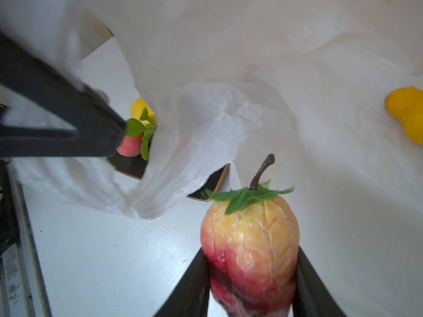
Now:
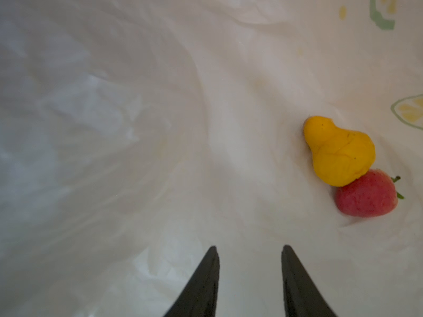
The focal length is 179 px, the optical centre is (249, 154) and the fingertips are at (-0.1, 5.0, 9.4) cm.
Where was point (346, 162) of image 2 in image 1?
out of view
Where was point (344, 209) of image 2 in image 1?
out of view
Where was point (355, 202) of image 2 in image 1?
out of view
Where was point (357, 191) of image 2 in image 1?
out of view
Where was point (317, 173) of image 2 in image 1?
[411, 137]
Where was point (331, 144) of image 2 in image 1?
[417, 105]
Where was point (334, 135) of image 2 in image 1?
[419, 97]
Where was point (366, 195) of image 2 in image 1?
out of view
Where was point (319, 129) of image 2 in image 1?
[400, 98]
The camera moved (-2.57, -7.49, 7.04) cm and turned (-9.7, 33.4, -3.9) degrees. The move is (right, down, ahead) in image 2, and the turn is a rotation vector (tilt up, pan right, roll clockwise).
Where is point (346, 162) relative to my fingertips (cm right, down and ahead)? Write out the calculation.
In image 1: out of view, so can't triangulate
Depth ≈ 18.0 cm
Right of the camera = (x − centre x) × depth / focal length = (346 − 249) × 18.0 / 179 = 9.8 cm
Down from the camera = (y − centre y) × depth / focal length = (162 − 154) × 18.0 / 179 = 0.8 cm
Offset = (right, down, depth) − fingertips = (9.8, 0.8, 18.0) − (-0.1, 5.0, 9.4) = (9.9, -4.2, 8.6) cm
Would the fingertips close on that exact spot? no
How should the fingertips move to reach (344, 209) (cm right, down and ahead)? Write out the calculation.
In image 1: out of view, so can't triangulate
Depth ≈ 21.5 cm
Right of the camera ≈ 11.4 cm
Down from the camera ≈ 6.2 cm
Offset = (right, down, depth) − fingertips = (11.4, 6.2, 21.5) − (-0.1, 5.0, 9.4) = (11.5, 1.2, 12.1) cm
Would the fingertips close on that exact spot? no
